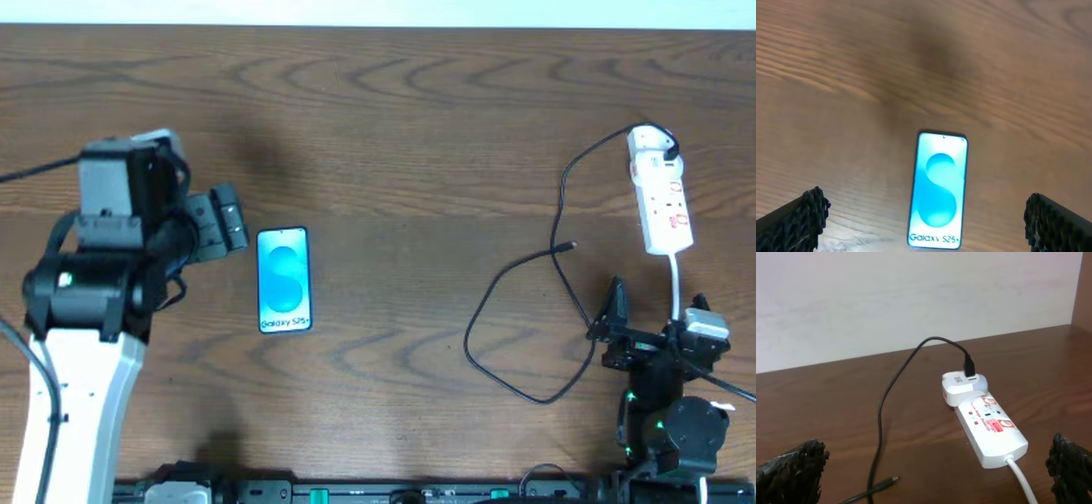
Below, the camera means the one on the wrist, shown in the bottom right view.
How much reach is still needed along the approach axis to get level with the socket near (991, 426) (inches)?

About 7.0 in.

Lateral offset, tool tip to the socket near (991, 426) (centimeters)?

For the socket near (991, 426): 7.8 cm to the right.

